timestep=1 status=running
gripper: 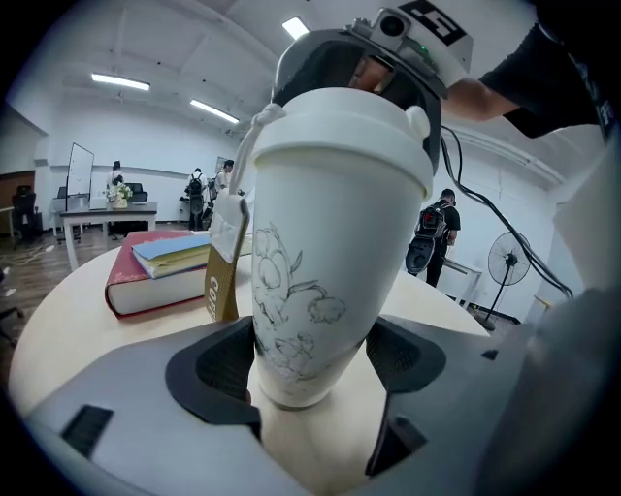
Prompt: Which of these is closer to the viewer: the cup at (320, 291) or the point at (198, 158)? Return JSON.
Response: {"value": "cup at (320, 291)"}

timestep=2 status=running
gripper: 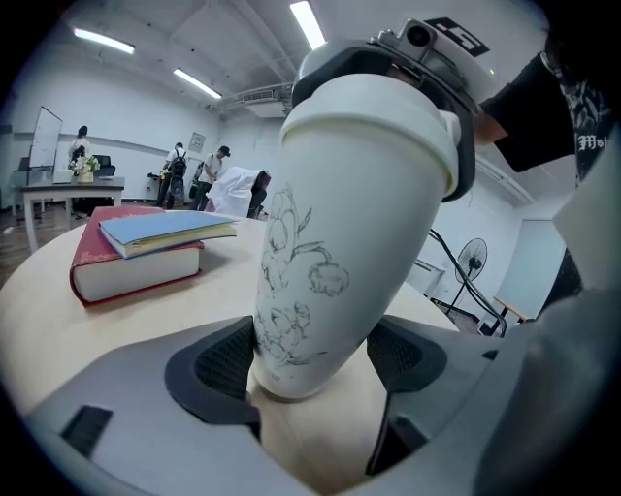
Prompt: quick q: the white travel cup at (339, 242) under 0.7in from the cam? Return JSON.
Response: {"value": false}

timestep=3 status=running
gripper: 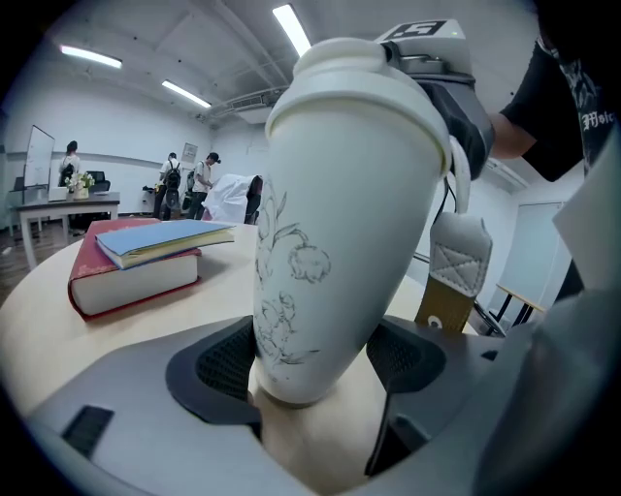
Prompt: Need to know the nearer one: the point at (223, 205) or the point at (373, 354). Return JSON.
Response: {"value": "point at (373, 354)"}

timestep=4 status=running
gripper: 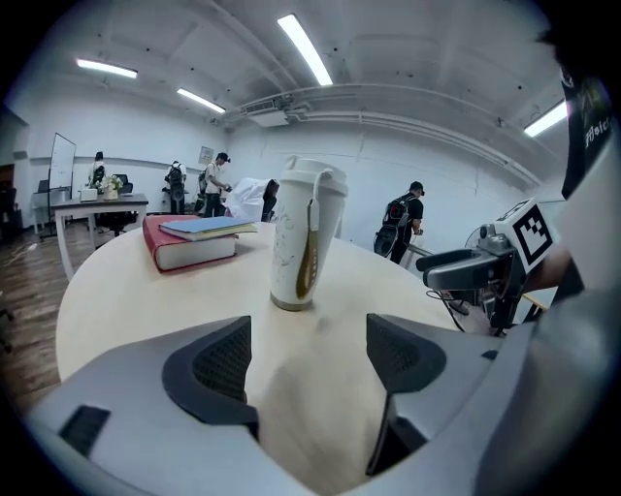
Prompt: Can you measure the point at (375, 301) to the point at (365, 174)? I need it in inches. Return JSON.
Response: {"value_in": 121.9}

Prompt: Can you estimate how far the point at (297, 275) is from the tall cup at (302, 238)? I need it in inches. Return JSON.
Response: {"value_in": 2.0}

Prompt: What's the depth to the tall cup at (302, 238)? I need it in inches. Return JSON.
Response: {"value_in": 6.7}

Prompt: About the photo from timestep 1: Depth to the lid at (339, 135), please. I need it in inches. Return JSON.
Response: {"value_in": 1.3}

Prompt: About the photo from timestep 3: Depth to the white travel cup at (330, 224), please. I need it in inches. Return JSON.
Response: {"value_in": 1.5}

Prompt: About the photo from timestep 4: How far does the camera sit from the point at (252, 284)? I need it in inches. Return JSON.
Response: {"value_in": 9.6}

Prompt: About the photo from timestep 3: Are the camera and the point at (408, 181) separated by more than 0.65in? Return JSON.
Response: {"value": true}

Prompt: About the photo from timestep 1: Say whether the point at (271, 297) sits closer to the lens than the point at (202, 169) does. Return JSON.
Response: {"value": true}

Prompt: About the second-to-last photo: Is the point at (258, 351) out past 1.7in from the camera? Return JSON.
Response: {"value": true}

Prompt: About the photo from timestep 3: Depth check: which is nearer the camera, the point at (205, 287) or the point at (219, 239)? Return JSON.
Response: {"value": "point at (205, 287)"}

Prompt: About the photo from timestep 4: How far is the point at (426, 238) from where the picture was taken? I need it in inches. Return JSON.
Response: {"value_in": 95.5}

